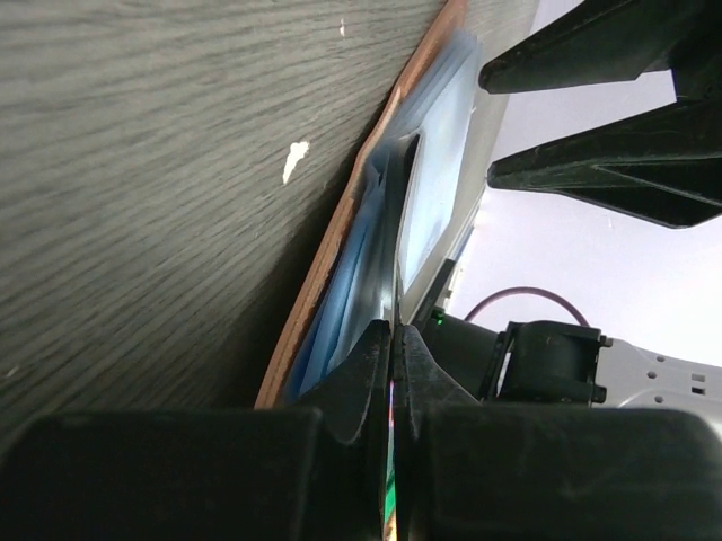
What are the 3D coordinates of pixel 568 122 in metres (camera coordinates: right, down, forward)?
(0.244, -0.175, 0.557)

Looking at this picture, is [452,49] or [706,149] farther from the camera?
[452,49]

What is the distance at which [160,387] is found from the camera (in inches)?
3.17

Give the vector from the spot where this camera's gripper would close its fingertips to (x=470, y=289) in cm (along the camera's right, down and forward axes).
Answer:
(15.9, 0.9, 58.3)

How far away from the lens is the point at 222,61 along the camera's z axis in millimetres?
67

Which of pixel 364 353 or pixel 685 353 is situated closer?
pixel 364 353

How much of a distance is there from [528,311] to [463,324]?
33.7cm

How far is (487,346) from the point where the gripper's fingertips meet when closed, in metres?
0.261

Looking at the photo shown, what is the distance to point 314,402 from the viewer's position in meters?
0.086

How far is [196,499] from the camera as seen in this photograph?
31 millimetres

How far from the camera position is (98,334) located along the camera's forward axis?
0.206 feet

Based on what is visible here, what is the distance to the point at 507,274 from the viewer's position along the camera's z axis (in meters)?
0.697

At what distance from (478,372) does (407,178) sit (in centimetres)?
28.1

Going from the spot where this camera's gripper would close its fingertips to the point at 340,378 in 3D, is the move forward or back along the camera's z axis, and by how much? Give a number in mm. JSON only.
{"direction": "back", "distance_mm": 52}

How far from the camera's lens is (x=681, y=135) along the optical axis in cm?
13.0

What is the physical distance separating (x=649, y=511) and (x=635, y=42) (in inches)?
6.98

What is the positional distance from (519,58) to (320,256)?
0.365 ft

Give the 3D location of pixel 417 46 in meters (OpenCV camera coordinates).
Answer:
(0.018, -0.068, 0.147)

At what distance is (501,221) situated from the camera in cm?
66.5

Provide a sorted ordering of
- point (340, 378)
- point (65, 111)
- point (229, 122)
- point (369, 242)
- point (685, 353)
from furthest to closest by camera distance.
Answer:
point (685, 353)
point (369, 242)
point (340, 378)
point (229, 122)
point (65, 111)

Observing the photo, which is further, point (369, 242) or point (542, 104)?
point (542, 104)

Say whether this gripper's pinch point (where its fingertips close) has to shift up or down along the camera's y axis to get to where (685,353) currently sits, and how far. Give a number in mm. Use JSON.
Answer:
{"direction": "down", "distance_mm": 96}

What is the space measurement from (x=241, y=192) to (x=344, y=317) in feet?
0.130

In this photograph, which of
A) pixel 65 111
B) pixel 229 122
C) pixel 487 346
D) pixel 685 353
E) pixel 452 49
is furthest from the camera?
pixel 685 353

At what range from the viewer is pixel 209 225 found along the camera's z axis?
7.8cm

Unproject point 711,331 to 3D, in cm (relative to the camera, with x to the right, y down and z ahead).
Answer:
(46.8, 8.2, 61.2)
